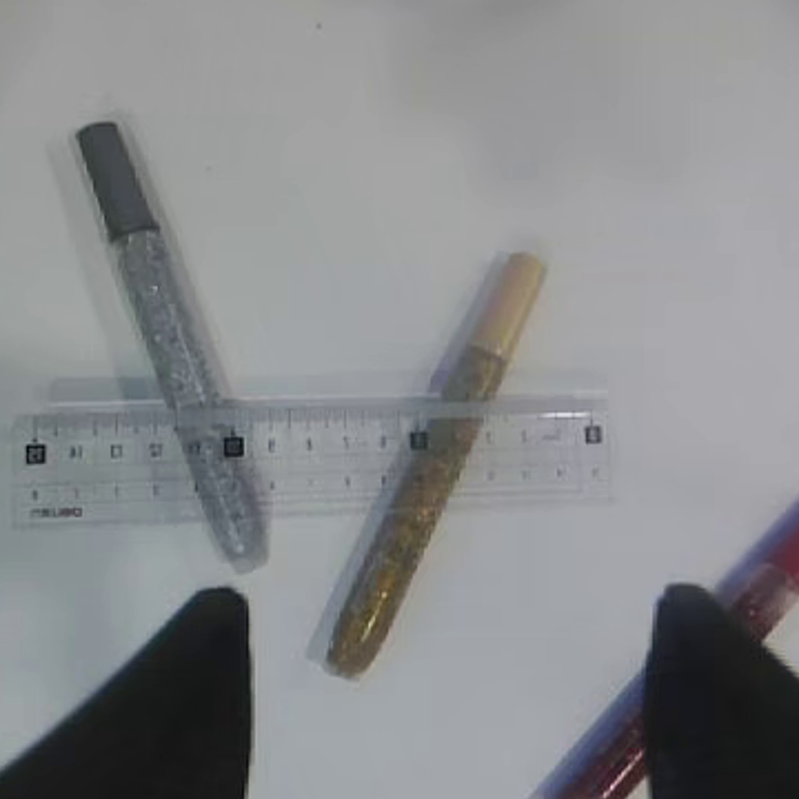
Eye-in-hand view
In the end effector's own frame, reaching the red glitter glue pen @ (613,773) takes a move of 46 mm right, 136 mm down and 139 mm forward.
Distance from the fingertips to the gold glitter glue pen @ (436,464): 182 mm.
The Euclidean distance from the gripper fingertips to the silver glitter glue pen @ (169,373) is 197 mm.
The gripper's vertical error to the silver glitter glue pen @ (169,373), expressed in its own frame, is 35 mm down.
